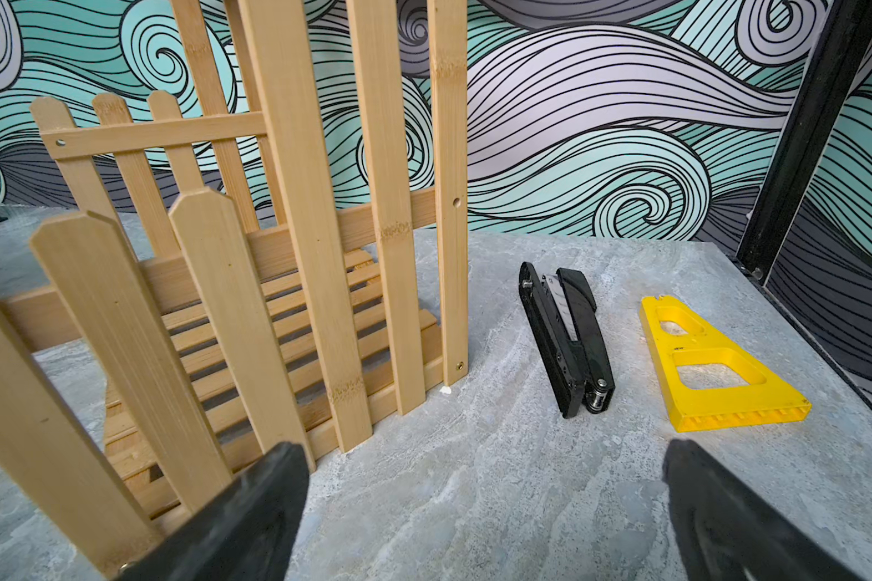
more remote of the black stapler and the yellow plastic block:
black stapler
the black stapler_width (centimetres):
4.9
